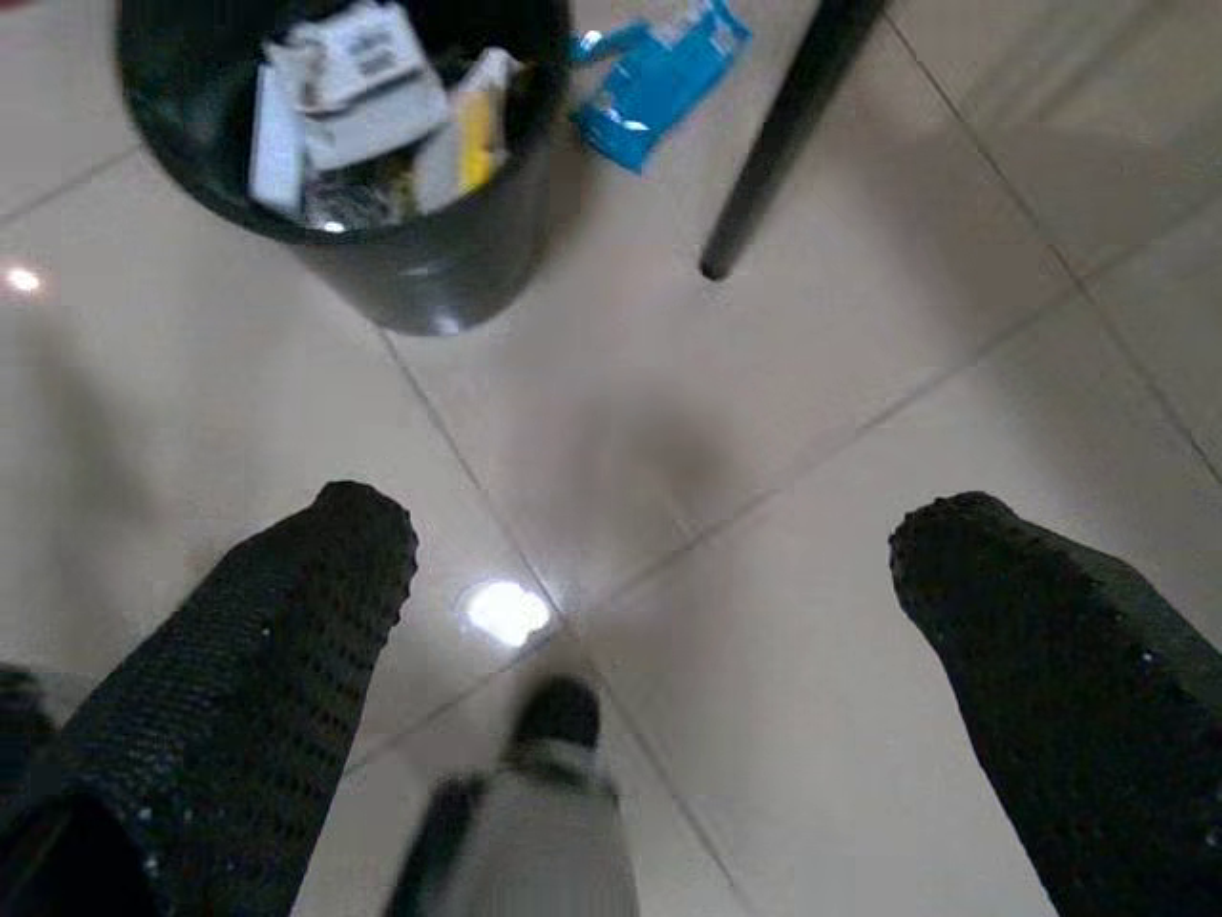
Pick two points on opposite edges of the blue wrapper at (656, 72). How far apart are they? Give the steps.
Physical size ~ 7.5 cm
Endpoints: (630, 49), (693, 105)
Size in pixels = sqrt((693 - 630)**2 + (105 - 49)**2) = 84 px
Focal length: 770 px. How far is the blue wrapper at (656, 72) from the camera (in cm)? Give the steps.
Depth = focal length * physical size / size in pixels = 770 * 7.5 / 84 = 68.8 cm
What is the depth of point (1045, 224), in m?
0.721
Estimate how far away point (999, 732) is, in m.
0.082
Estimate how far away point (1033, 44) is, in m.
0.735
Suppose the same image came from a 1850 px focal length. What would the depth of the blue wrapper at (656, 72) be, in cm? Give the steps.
Depth = focal length * physical size / size in pixels = 1850 * 7.5 / 84 = 165.2 cm
